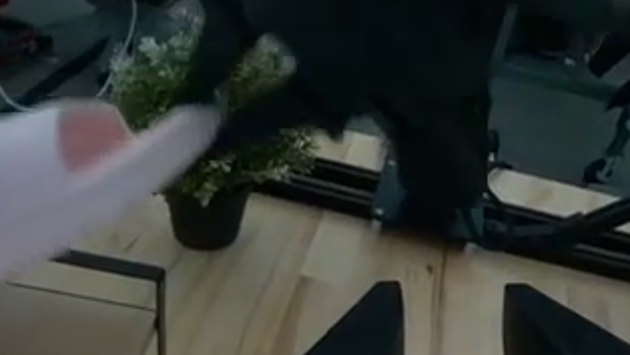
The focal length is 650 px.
Input: Using depth, how far is pixel x=93, y=19 from pixel x=600, y=255? In inches, please.
Output: 120.8
Input: Using depth, how far is pixel x=15, y=47 from pixel x=155, y=51? In inches, please.
Output: 101.3
Input: Using depth, how far is pixel x=217, y=9 from pixel x=354, y=255? In inches, please.
Output: 18.8
Input: Less than 13 in between the lens and pixel x=490, y=289?
Output: nope
Input: From where this photo was taken, how far away is pixel x=93, y=19? In inches, please.
Output: 130.8
Input: How far from the camera would you say pixel x=217, y=9 is? In inches, please.
Output: 9.5
Input: what depth is pixel x=15, y=47 at
In inches, please.
Output: 112.4
Input: how far away is pixel x=354, y=255 from the camera in this shot
In inches, please.
Output: 27.2
